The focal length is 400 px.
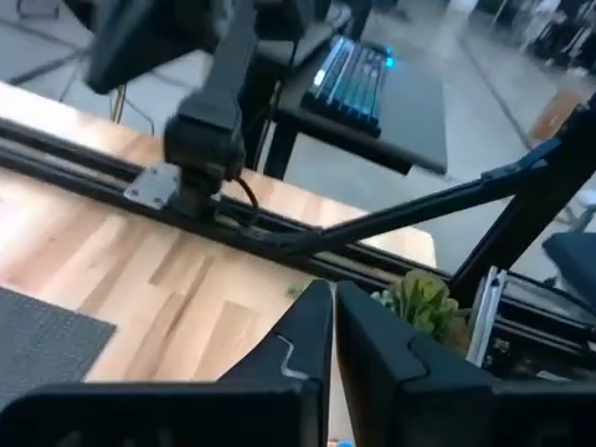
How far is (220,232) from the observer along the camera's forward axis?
1.675ft

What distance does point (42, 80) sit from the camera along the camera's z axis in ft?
7.465

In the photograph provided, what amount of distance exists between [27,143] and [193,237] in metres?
0.267

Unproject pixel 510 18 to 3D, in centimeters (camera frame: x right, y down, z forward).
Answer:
(264.9, -255.6, 498.8)

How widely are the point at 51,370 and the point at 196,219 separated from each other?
9.14 inches

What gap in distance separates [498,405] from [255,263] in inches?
18.76

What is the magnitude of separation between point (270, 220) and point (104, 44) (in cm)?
35.1

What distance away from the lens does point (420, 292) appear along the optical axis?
40.1cm

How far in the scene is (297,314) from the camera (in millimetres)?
82

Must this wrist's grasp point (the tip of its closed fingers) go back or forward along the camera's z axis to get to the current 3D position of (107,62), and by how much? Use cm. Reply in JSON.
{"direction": "forward", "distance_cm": 10.8}

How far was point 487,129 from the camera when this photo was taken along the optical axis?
3.470 m

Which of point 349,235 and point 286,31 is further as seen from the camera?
point 349,235

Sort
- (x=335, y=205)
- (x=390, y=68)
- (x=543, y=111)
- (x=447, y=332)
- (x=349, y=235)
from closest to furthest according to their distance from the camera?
(x=447, y=332), (x=349, y=235), (x=335, y=205), (x=390, y=68), (x=543, y=111)

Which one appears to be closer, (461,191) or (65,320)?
(65,320)

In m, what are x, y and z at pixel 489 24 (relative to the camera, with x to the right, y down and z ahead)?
(2.465, -2.561, 5.156)

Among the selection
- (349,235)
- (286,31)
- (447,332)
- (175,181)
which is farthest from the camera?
(175,181)

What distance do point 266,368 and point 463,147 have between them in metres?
3.283

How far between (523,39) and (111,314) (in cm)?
594.8

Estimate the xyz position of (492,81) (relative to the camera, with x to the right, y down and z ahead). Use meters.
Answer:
(2.077, -1.519, 4.293)

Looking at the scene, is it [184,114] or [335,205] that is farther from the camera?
[335,205]

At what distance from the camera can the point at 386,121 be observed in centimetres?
79.8

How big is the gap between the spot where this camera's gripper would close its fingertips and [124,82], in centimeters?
19.1

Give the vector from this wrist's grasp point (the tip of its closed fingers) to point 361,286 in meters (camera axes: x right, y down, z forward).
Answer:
(0.072, 0.061, 0.408)

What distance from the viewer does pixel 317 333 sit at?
0.240ft

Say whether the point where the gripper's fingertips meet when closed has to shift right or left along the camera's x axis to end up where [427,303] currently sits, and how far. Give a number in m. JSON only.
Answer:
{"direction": "right", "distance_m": 0.117}

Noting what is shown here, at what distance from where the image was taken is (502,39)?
16.736 feet

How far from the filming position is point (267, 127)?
0.791m
